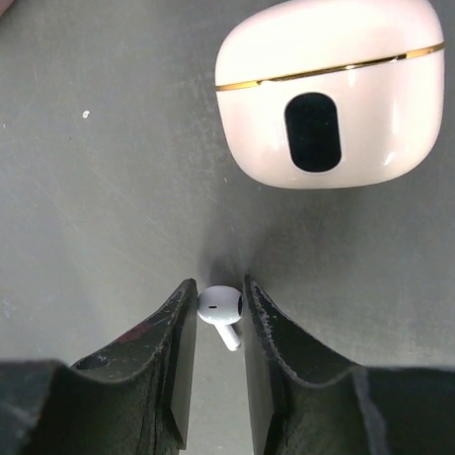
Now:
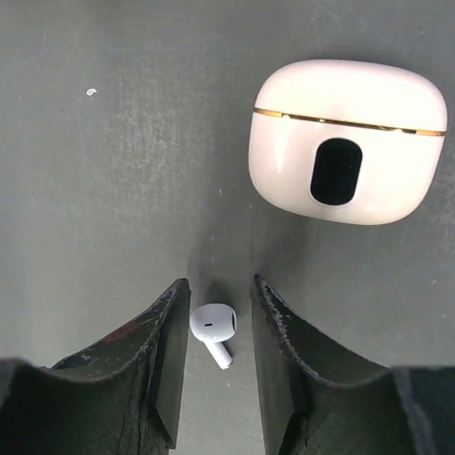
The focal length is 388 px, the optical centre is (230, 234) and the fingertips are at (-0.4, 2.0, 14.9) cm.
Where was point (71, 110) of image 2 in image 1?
[76, 136]
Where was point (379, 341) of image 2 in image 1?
[443, 309]
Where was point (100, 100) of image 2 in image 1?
[95, 119]
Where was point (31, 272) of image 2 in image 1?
[94, 290]
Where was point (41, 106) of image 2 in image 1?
[54, 139]
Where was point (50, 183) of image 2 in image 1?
[83, 207]
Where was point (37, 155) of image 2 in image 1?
[65, 185]
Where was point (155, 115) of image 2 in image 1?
[144, 120]
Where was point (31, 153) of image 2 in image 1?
[60, 184]
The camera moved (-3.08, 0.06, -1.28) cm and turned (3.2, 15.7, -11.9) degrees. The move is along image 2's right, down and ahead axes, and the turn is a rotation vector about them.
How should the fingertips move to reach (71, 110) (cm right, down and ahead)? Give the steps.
Same point in image 1: (76, 136)
Lens distortion: small
Corrected for the turn = (76, 136) rotated by (-3.2, -15.7, 11.9) degrees = (-34, 100)
Disparity in x = -34 - 71 = -105 px
Pixels from centre = -34 - 230 = -264 px
Depth = (focal length * move right - pixels from centre * move ahead) / disparity = (388 * (-3.08) - (-264) * (-1.28)) / (-105) = (-1195.04 - 337.92) / (-105) = -1532.96 / (-105) = 14.6 cm
Right of the camera = (x - centre x) * depth / focal length = (71 - 230) * 14.6 / 388 = -6.0 cm
Down from the camera = (y - centre y) * depth / focal length = (110 - 234) * 14.6 / 388 = -4.7 cm
From the fingertips = (right, down, depth) - fingertips = (-6.0, -4.7, 14.6) - (-0.4, 2.0, 14.9) = (-5.6, -6.7, -0.3) cm
Between the fingers? no
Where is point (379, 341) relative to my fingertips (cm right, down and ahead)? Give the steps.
Same point in image 1: (443, 309)
Lens distortion: small
Corrected for the turn = (443, 309) rotated by (-3.2, -15.7, 11.9) degrees = (303, 352)
Disparity in x = 303 - 379 = -76 px
Pixels from centre = 303 - 230 = 73 px
Depth = (focal length * move right - pixels from centre * move ahead) / disparity = (388 * (-3.08) - 73 * (-1.28)) / (-76) = (-1195.04 - (-93.44)) / (-76) = -1101.6 / (-76) = 14.5 cm
Right of the camera = (x - centre x) * depth / focal length = (379 - 230) * 14.5 / 388 = 5.6 cm
Down from the camera = (y - centre y) * depth / focal length = (341 - 234) * 14.5 / 388 = 4.0 cm
From the fingertips = (right, down, depth) - fingertips = (5.6, 4.0, 14.5) - (-0.4, 2.0, 14.9) = (6.0, 2.0, -0.4) cm
Between the fingers? no
